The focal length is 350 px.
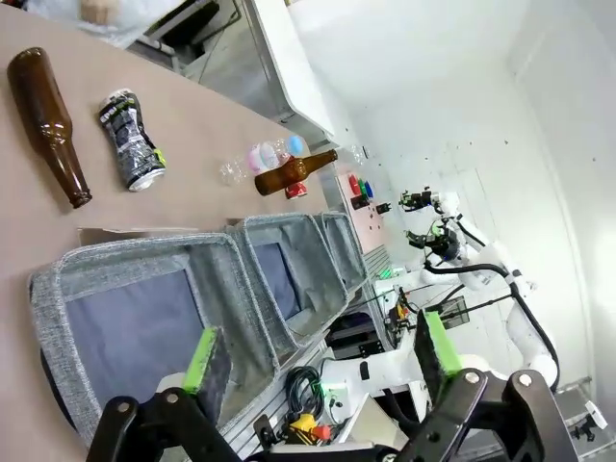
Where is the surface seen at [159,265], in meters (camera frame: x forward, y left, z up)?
(0.432, 0.198, -0.038)

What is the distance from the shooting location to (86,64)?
383mm

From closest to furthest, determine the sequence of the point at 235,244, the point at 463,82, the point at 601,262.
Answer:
the point at 235,244, the point at 601,262, the point at 463,82

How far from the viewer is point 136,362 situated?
347 millimetres

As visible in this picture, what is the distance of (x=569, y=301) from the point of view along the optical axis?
2.93 m

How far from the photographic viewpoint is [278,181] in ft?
2.53

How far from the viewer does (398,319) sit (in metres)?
2.29

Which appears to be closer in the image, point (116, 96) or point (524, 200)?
point (116, 96)

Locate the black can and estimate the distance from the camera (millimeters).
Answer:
(132, 140), 398 millimeters

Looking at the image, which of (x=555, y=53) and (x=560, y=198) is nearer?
(x=555, y=53)

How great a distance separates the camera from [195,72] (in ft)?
6.99

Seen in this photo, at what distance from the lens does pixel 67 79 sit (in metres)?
0.35

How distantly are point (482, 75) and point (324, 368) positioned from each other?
3.45m

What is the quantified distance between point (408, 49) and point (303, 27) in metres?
1.02

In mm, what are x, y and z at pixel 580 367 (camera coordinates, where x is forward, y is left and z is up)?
(2879, -3074, -1476)

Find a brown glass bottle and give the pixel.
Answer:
(46, 120)

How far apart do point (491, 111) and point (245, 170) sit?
332.5 cm

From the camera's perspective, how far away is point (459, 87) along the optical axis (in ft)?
10.53

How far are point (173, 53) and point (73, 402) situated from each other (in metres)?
2.43
